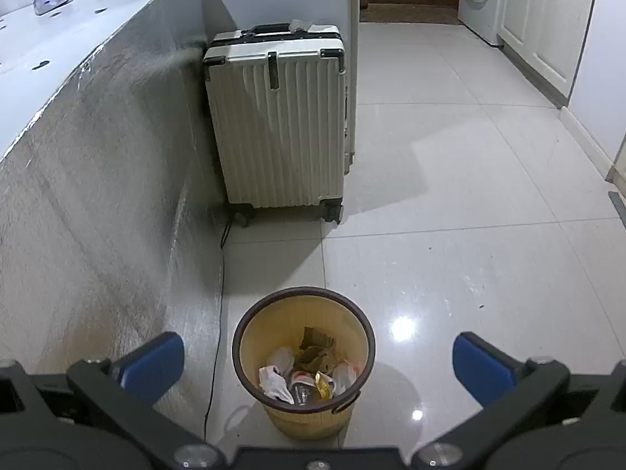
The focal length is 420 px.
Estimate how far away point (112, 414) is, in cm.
6.3
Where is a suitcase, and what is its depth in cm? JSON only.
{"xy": [277, 85], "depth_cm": 96.5}
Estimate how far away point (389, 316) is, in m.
1.051
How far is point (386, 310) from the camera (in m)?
1.062
